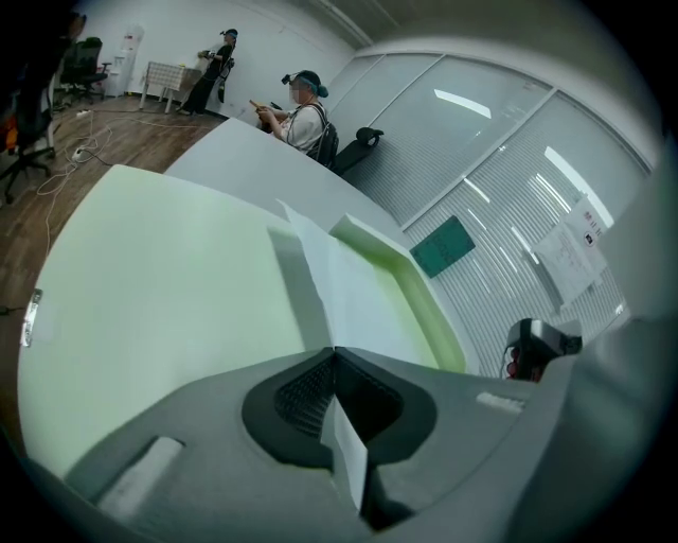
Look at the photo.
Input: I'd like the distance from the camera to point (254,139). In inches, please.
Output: 14.6 in
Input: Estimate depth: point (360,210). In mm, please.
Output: 560 mm
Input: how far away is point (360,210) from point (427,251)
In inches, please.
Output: 14.0 in
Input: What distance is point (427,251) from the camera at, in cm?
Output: 65.1 cm
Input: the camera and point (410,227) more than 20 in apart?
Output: Yep
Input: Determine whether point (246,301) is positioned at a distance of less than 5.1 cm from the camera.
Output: Nope
